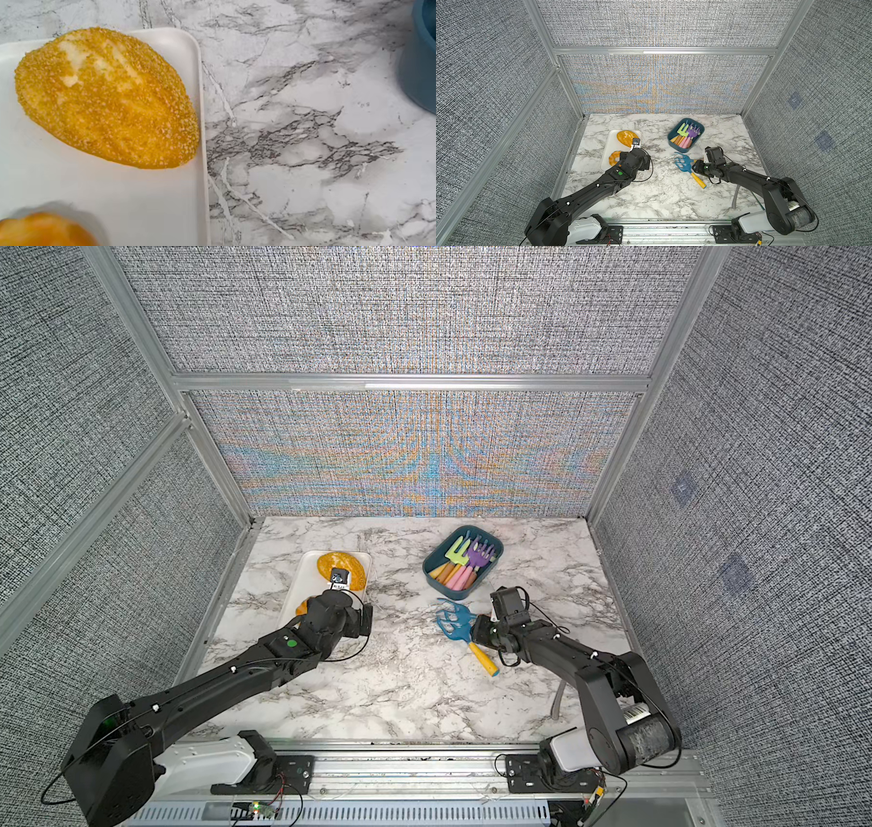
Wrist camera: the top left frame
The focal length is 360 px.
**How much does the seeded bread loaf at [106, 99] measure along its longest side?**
15.5 cm

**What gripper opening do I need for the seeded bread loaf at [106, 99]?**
8.9 cm

